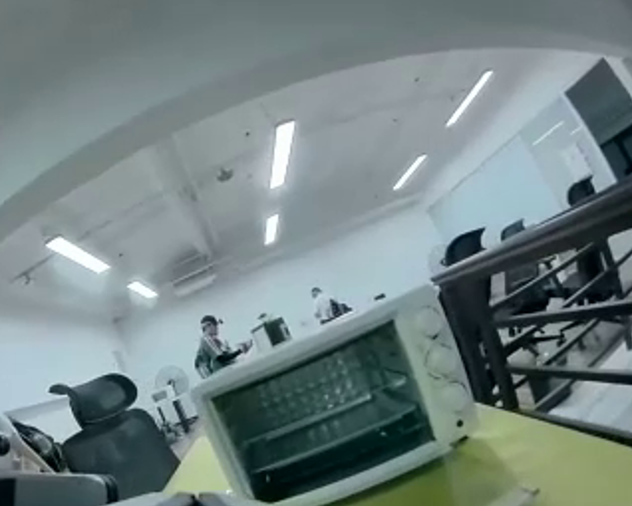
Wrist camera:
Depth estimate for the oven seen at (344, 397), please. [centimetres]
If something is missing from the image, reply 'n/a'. 47.3
